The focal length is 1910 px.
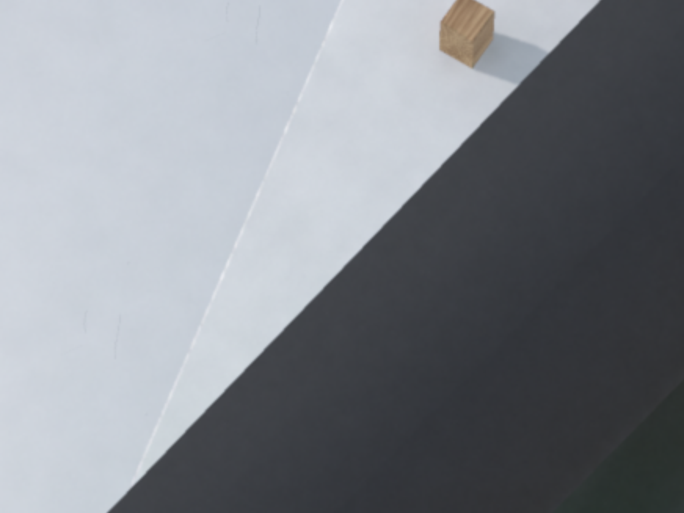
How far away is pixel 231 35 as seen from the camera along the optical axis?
2024mm

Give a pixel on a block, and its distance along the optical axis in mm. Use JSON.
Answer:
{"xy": [466, 30], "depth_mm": 1164}

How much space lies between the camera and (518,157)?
384mm

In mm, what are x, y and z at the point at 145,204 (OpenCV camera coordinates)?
(-201, -53, 1959)

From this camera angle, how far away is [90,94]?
2.007 m

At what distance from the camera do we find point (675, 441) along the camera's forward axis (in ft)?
2.010

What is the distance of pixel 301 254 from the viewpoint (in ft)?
3.799

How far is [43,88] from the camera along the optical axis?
2.012 m

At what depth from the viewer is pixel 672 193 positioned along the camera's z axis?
0.372m

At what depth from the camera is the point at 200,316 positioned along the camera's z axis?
75.35 inches
